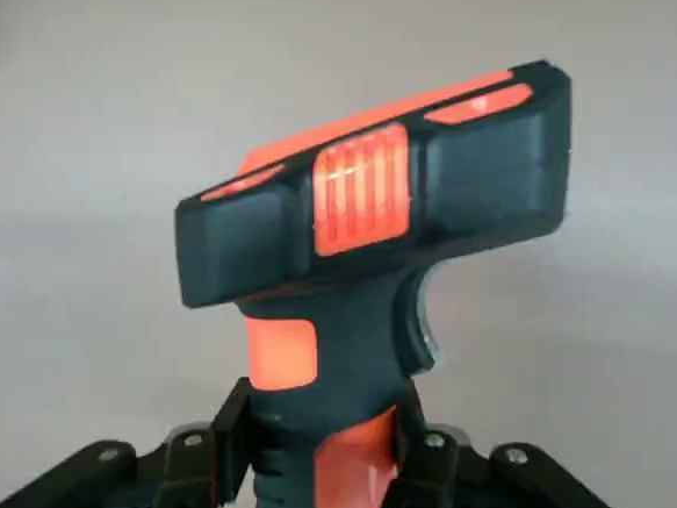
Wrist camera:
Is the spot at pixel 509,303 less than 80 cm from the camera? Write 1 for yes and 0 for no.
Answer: 1
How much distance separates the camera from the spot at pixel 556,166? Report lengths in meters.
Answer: Close to 0.087 m.
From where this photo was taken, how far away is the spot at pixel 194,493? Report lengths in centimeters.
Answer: I'd estimate 8.2 cm.
